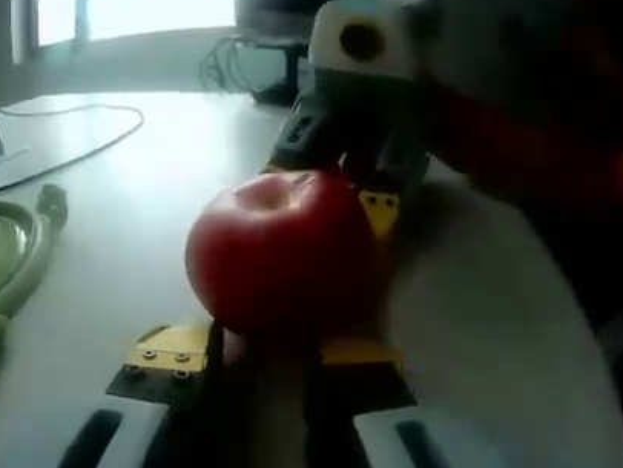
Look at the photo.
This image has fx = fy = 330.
### the point at x=341, y=9 or the point at x=174, y=344 nearer to camera
Use a full sentence.
From the camera's viewpoint, the closer of the point at x=341, y=9 and the point at x=174, y=344 is the point at x=174, y=344.

### which one closer to camera, the red tomato @ x=284, y=252 or the point at x=154, y=322? Use a full sentence.
Looking at the red tomato @ x=284, y=252 and the point at x=154, y=322, what sits nearer the lens is the red tomato @ x=284, y=252.

### How far is the point at x=234, y=183 away from the red tomato @ x=284, y=252? I need it in cm. Use a full sentence.
A string stretched from the point at x=234, y=183 to the red tomato @ x=284, y=252 would measure 18.0 centimetres.

### How far away from the viewer does the point at x=441, y=385 sit? I need it in cm. Use a full sentence.
The estimated depth of the point at x=441, y=385 from the camera is 11.7 centimetres.

### How far off is the point at x=149, y=28 from whoever took this picture? I need it in cm. Use a full sentence.
The distance between the camera and the point at x=149, y=28 comes out to 106.5 centimetres.

### Which is further into the scene, the point at x=346, y=332 or the point at x=234, y=183? Use a full sentence.
Of the point at x=346, y=332 and the point at x=234, y=183, the more distant from the viewpoint is the point at x=234, y=183.

### Any idea how far the point at x=174, y=344 is from the point at x=441, y=385? I need it in cm. Use a full sentence.
The distance separating the point at x=174, y=344 and the point at x=441, y=385 is roughly 10.4 centimetres.

